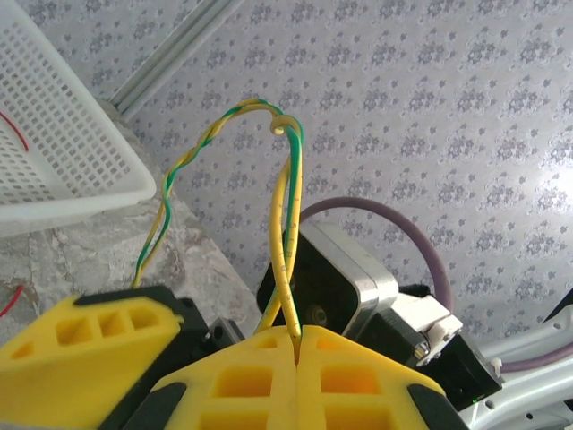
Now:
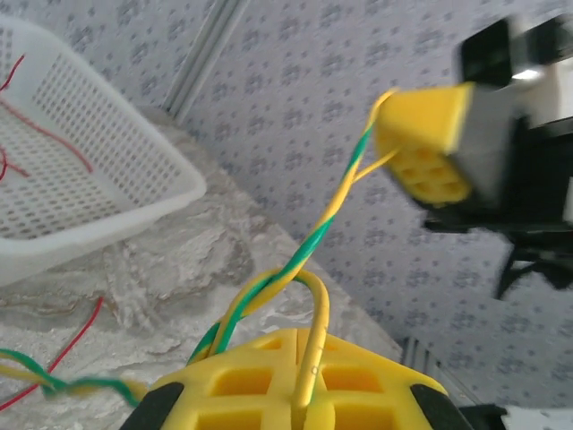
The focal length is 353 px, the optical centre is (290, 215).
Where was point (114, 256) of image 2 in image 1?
[41, 244]
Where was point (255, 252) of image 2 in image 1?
[188, 263]
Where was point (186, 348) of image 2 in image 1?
hidden
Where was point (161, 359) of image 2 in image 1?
hidden
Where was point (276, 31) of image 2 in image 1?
[242, 57]
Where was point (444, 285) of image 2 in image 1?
hidden
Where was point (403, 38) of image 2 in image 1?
[355, 92]
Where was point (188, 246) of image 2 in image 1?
[121, 247]
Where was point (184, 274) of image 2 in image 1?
[115, 274]
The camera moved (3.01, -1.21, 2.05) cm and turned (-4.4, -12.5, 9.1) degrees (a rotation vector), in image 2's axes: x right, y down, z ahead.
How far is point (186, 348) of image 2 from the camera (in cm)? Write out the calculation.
Same point in image 1: hidden, so can't triangulate
Depth ≈ 38.8 cm
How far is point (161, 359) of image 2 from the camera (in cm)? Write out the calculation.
Same point in image 1: hidden, so can't triangulate
Depth ≈ 36.1 cm
